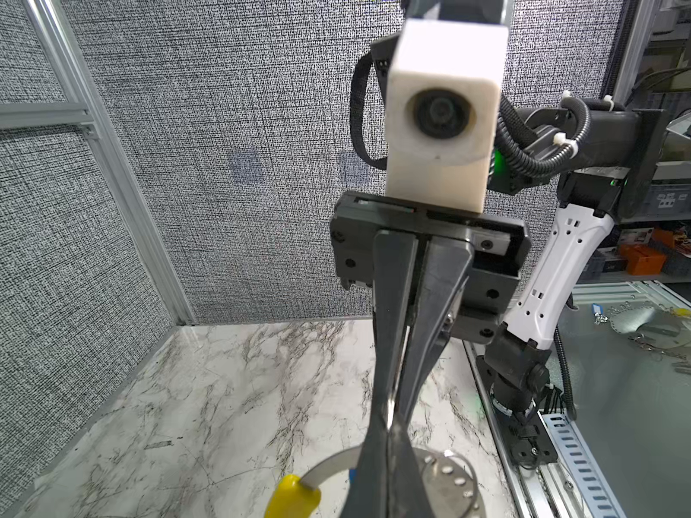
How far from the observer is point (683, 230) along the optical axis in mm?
1689

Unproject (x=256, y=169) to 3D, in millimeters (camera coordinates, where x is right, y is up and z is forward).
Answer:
(-187, 181, 668)

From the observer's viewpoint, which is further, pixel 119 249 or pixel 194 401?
pixel 119 249

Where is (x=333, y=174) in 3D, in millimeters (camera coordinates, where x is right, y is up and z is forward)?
(-21, 173, 649)

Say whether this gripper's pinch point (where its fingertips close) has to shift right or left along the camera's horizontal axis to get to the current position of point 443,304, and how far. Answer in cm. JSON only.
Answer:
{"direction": "right", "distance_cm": 2.9}

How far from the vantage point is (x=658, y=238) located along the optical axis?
1779 mm

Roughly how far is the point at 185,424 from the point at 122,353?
261 mm

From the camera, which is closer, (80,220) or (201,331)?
(80,220)

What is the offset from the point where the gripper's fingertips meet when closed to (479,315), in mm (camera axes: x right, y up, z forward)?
(64, 23, 62)

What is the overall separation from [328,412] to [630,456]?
481mm

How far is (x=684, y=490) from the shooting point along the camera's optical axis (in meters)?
0.33

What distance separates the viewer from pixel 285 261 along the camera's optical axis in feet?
2.50

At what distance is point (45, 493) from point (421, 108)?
0.72 meters

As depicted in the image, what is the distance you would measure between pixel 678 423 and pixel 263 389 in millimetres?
726

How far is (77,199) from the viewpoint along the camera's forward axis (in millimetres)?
634

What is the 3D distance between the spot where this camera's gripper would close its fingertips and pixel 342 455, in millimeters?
35

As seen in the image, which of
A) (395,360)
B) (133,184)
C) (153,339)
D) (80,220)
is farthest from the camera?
(153,339)

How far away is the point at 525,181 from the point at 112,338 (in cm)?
81.1

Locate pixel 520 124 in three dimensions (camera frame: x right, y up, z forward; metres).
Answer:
(0.135, 0.097, 0.208)

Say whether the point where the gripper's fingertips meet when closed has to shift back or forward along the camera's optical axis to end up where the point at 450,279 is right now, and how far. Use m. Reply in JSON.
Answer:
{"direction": "forward", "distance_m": 0.026}

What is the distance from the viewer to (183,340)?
2.471 feet

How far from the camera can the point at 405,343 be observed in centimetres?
11.8

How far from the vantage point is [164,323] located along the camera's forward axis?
80.8 centimetres

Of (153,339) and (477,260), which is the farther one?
(153,339)

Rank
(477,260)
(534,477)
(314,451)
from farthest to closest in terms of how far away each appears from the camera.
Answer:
1. (314,451)
2. (534,477)
3. (477,260)

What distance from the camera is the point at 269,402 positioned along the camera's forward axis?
561 mm

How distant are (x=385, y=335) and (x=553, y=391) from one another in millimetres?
556
